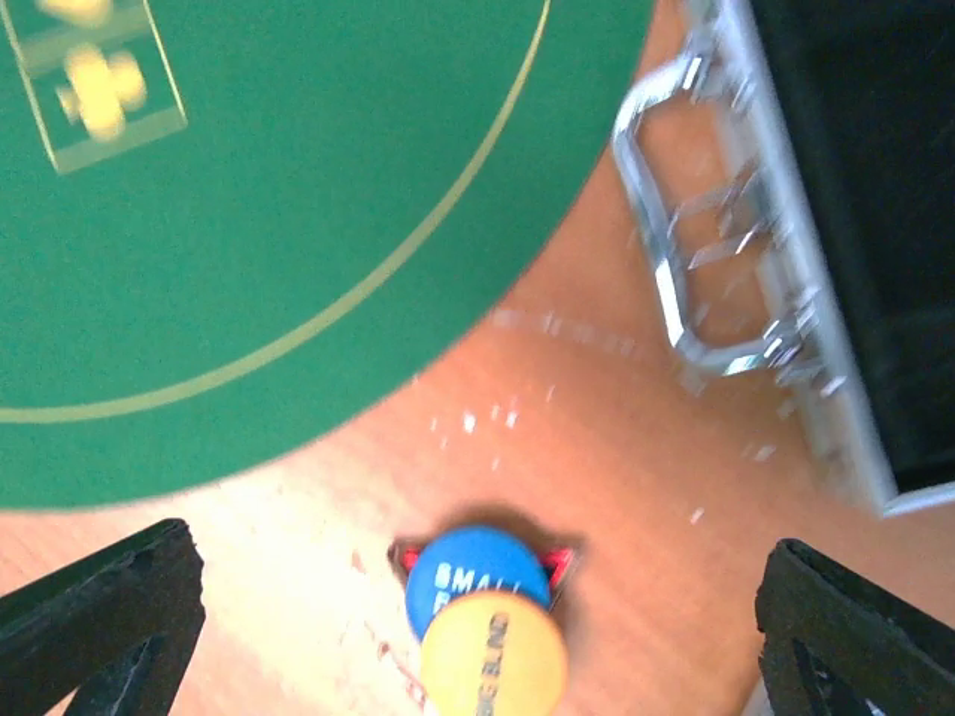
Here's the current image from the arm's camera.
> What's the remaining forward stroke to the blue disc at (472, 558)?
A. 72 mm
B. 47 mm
A. 72 mm
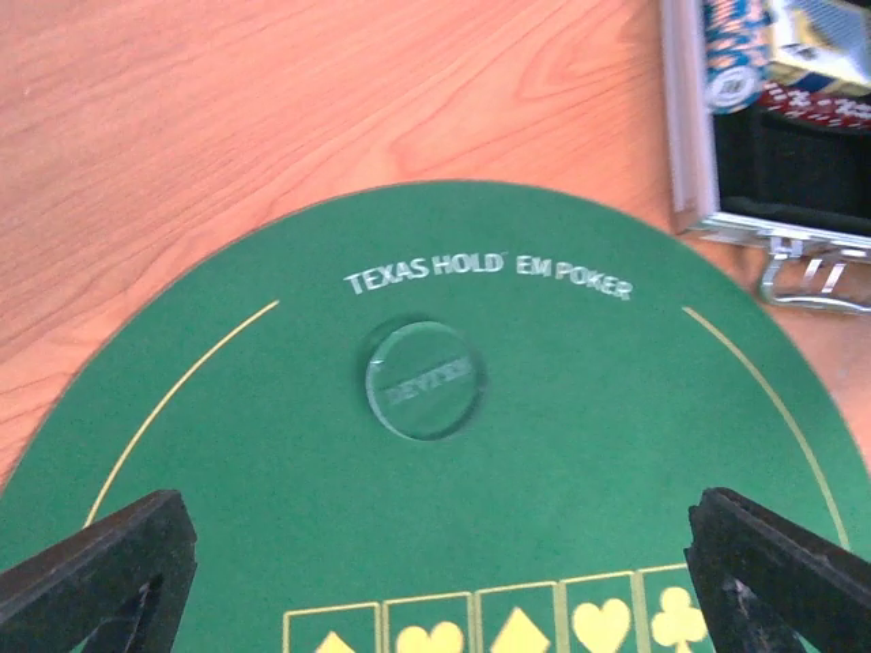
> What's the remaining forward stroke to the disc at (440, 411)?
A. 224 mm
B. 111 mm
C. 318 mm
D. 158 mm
D. 158 mm
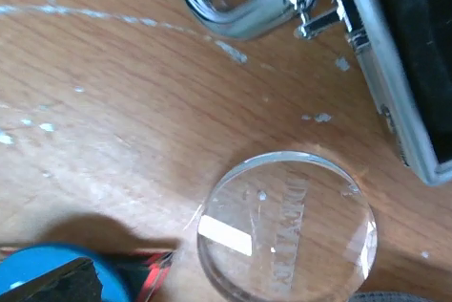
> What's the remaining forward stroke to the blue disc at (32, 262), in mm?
19 mm.
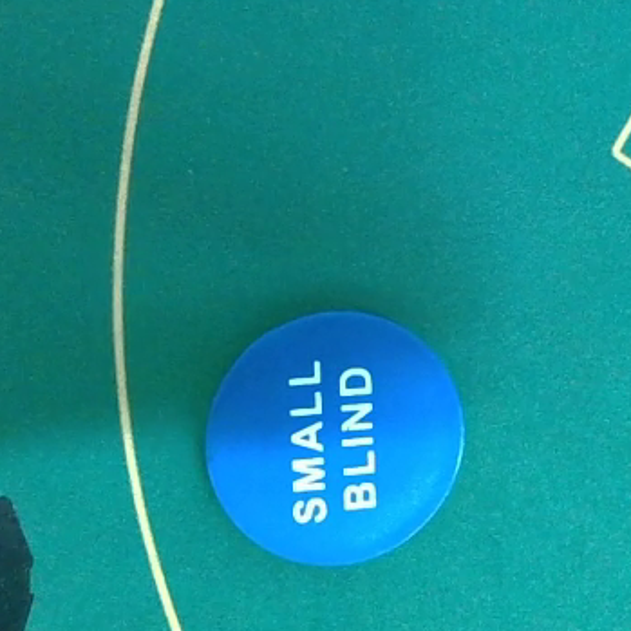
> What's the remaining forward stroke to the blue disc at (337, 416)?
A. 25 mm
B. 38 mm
B. 38 mm
